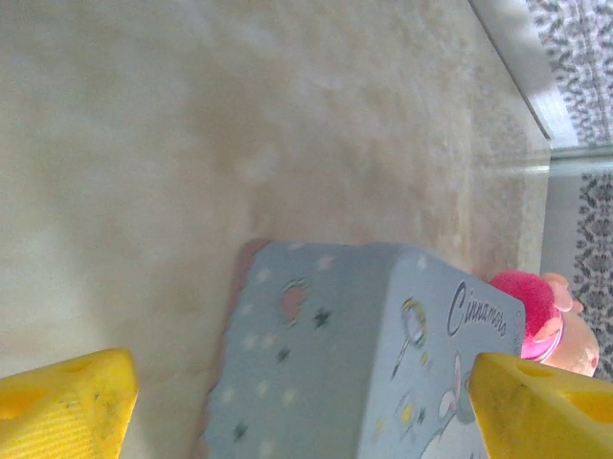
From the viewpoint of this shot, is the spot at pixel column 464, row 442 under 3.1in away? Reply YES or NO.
NO
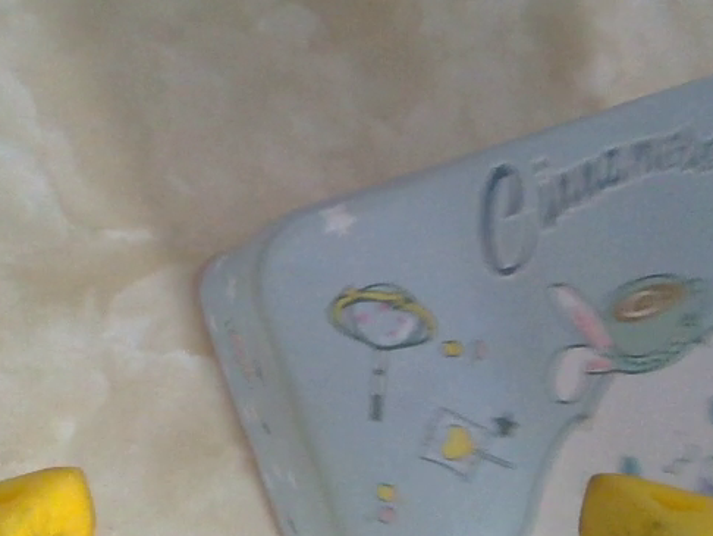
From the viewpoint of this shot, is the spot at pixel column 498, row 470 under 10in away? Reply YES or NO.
YES
